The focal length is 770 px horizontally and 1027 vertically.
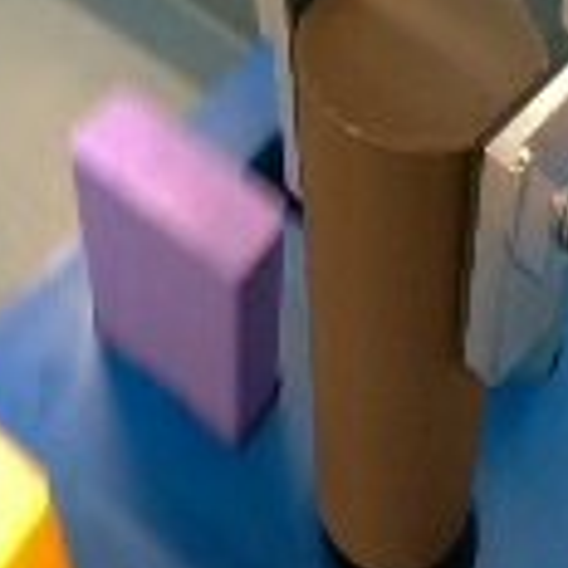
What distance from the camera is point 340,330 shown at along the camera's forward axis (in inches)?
5.70

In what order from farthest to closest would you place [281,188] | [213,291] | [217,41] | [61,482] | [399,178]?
[217,41], [281,188], [61,482], [213,291], [399,178]

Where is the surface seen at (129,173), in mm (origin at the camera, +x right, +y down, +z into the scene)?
(-36, -19, 191)

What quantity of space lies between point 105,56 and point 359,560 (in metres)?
0.25

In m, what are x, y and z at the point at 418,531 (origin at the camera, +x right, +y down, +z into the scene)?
(0.032, 0.044, 0.176)

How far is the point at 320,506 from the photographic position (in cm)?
19.3

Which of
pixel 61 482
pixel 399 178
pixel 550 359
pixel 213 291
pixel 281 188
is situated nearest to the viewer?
pixel 399 178

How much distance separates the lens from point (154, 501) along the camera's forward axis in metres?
0.20

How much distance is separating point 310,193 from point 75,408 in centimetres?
11.0

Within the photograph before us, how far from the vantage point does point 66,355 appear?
0.23 metres

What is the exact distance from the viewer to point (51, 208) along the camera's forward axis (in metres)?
0.32

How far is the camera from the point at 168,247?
0.613ft

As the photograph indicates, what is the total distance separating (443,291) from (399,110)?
0.03 meters

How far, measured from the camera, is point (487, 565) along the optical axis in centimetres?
19.7

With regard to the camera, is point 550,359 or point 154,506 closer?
point 154,506

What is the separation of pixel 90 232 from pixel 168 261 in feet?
0.09

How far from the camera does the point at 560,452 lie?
21.7 cm

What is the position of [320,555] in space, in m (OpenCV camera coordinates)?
(0.010, 0.053, 0.197)

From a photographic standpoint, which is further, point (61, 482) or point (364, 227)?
point (61, 482)

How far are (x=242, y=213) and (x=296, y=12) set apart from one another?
5.5 cm

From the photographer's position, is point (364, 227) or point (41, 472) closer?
point (364, 227)

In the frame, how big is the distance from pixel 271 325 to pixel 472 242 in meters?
0.09

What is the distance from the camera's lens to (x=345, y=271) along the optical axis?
0.14m
